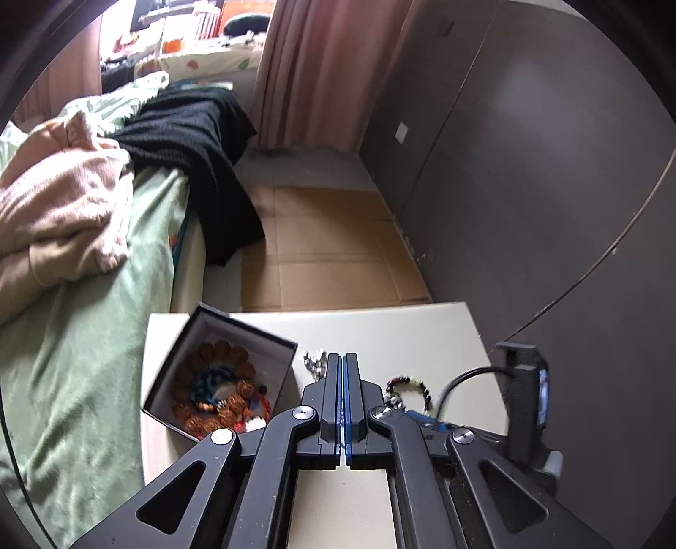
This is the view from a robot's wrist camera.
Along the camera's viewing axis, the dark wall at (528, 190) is 21 inches out.
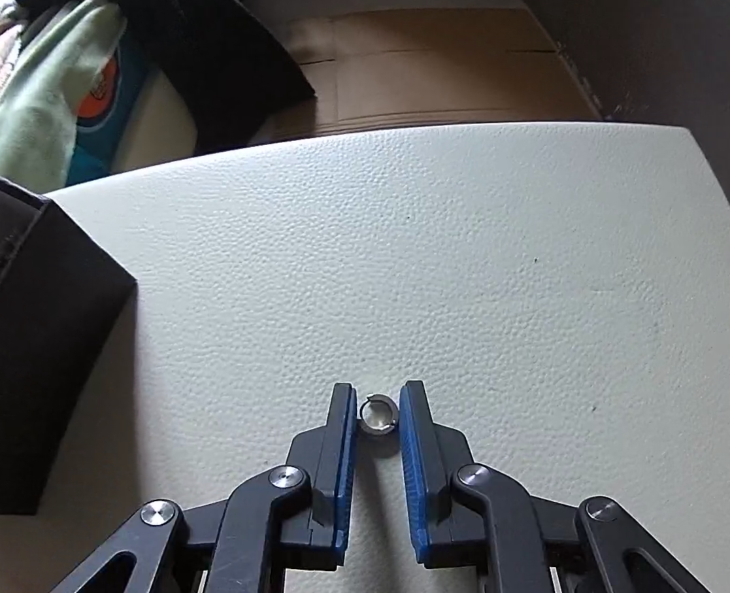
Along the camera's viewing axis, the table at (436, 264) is 6 inches out.
